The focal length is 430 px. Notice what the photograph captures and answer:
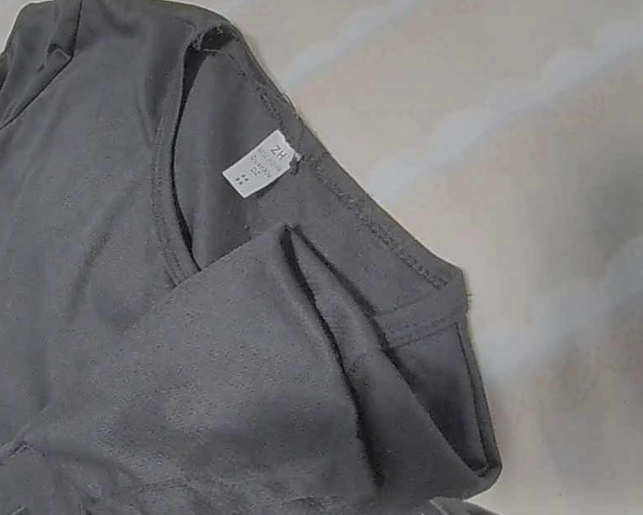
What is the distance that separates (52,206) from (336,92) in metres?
0.180

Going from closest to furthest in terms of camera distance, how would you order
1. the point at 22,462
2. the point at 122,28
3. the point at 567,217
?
the point at 567,217
the point at 22,462
the point at 122,28

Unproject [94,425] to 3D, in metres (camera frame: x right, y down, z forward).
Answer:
(-0.089, 0.068, 0.149)

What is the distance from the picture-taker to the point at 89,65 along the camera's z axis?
0.847 ft

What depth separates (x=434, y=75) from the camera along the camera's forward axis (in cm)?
18.2

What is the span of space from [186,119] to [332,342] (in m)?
0.142

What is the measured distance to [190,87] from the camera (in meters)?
0.220

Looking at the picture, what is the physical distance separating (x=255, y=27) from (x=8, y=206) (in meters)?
0.203

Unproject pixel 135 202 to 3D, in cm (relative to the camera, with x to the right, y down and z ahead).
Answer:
(-9.5, -3.0, 21.0)

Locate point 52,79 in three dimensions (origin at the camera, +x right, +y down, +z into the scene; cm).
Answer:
(-19.4, -13.9, 27.1)

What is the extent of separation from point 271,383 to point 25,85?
31.8cm

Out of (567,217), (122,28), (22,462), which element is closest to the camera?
(567,217)

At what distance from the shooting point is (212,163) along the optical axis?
0.653ft

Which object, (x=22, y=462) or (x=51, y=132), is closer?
(x=22, y=462)

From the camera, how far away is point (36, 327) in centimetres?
20.9

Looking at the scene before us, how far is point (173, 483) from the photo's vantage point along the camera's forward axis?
0.430 ft

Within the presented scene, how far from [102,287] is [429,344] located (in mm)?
158

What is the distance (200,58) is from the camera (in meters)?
0.223

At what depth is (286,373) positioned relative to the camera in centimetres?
14.6

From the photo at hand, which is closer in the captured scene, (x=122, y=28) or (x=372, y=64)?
(x=372, y=64)

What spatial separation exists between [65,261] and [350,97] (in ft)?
0.572

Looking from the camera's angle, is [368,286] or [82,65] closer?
[368,286]

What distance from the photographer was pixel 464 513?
81mm
